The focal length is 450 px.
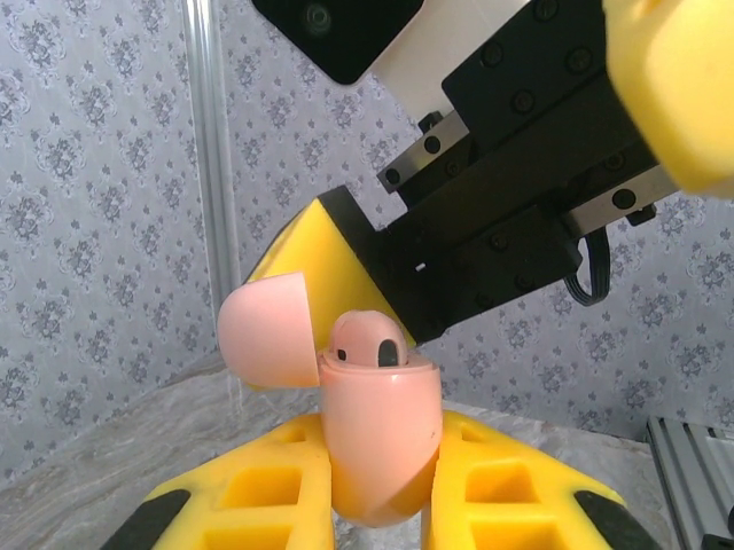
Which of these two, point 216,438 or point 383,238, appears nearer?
point 383,238

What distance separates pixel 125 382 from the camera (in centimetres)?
69.1

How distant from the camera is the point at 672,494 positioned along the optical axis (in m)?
0.511

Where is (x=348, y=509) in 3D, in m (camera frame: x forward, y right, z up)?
(0.075, -0.003, -0.039)

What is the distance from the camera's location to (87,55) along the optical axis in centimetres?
56.9

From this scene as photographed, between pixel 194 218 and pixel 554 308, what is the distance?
0.615 meters

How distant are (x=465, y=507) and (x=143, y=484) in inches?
22.62

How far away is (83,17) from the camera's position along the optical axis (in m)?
0.559

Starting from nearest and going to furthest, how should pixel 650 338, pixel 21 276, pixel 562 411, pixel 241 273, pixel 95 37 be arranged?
1. pixel 21 276
2. pixel 95 37
3. pixel 650 338
4. pixel 562 411
5. pixel 241 273

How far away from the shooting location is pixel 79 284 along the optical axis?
60.2cm

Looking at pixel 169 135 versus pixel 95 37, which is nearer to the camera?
pixel 95 37

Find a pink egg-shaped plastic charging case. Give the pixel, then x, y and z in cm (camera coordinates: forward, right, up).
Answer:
(382,441), at (7.2, 0.3, -2.7)

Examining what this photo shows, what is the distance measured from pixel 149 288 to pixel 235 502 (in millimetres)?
724

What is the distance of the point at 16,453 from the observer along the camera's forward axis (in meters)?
0.547

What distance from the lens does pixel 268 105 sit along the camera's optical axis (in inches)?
29.51

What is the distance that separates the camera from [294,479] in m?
0.072

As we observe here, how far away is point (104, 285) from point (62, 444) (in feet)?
0.719

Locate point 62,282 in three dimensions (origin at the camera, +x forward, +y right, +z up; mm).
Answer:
(577, -391, -9)
